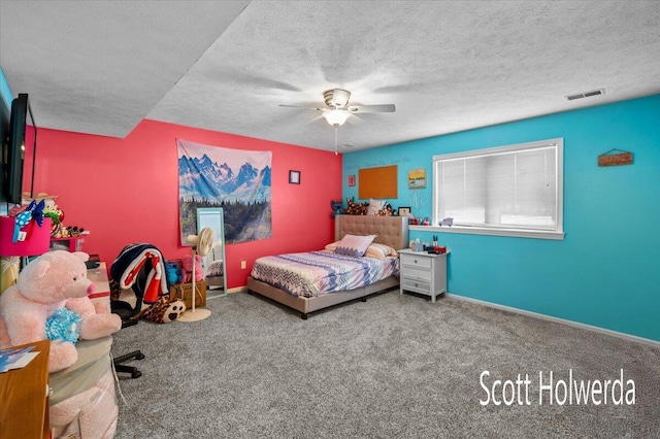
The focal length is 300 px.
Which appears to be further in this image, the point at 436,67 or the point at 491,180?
the point at 491,180

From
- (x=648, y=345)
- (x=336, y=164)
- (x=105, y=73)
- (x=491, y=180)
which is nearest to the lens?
(x=105, y=73)

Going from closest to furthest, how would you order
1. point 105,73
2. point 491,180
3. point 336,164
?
1. point 105,73
2. point 491,180
3. point 336,164

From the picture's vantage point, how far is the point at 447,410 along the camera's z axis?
6.39 ft

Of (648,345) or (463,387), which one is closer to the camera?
(463,387)

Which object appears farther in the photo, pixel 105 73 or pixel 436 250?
pixel 436 250

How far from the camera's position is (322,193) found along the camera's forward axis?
5703 mm

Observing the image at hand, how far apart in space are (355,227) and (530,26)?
13.1ft

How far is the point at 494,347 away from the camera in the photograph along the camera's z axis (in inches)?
110

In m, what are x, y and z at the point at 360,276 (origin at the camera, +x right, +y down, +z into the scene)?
(0.41, 0.78, 4.07)

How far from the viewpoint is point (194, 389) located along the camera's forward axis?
2.16 meters

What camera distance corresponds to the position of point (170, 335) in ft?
9.93

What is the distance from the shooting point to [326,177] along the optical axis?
5766 millimetres

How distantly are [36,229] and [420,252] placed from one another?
3.95 meters

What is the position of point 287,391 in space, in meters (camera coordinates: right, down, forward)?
(-0.31, 1.23, 2.14)

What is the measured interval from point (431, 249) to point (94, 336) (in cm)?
393

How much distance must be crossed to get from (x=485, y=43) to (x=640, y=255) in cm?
273

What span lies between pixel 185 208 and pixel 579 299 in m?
4.88

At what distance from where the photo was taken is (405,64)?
2.25 metres

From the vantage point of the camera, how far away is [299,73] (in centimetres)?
240

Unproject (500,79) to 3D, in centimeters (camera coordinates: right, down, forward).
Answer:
(145, -119, 254)

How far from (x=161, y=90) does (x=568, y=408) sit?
3.44 metres

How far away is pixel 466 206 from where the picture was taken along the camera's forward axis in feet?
14.1
